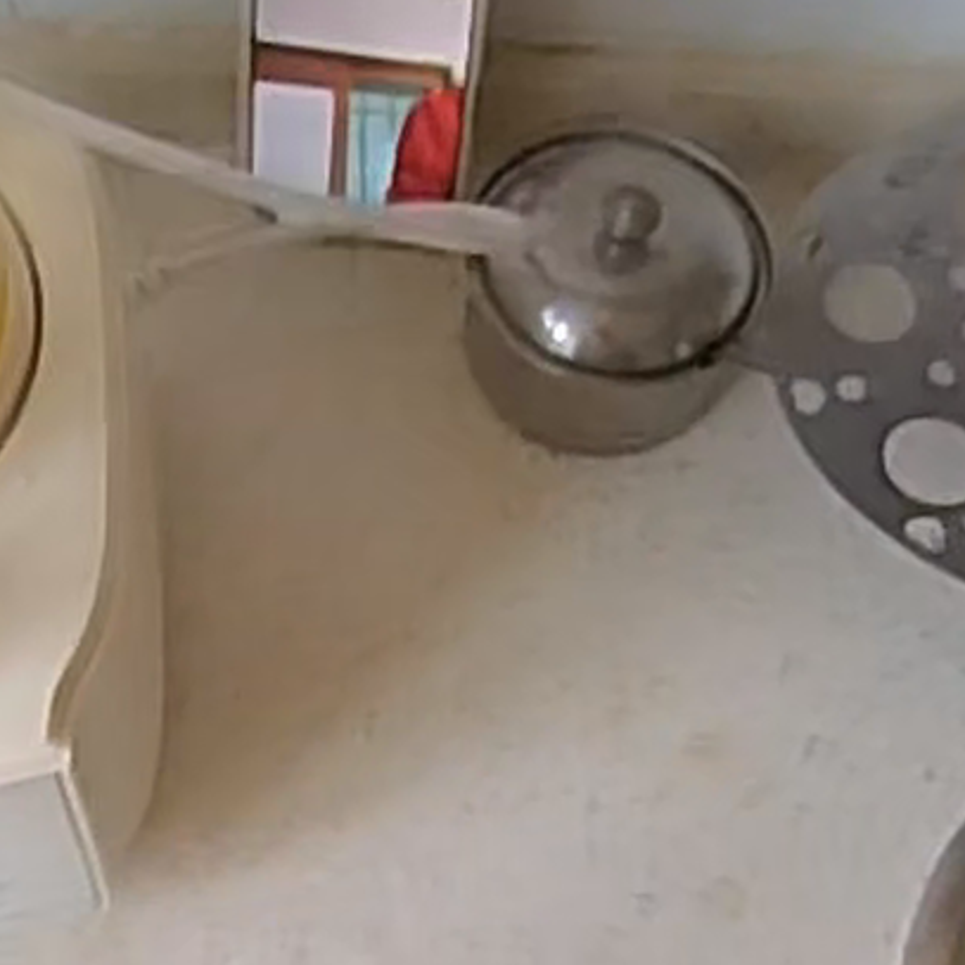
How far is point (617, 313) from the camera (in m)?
0.56
